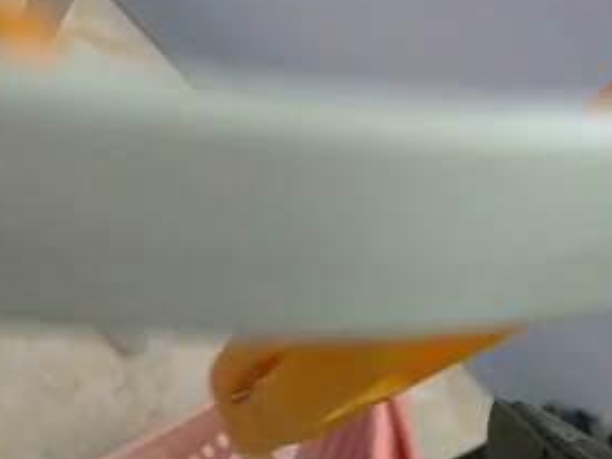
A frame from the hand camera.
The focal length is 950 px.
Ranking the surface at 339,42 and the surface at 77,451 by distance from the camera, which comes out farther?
The surface at 339,42

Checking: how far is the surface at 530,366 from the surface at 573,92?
25.8 centimetres

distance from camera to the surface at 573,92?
78.8 centimetres

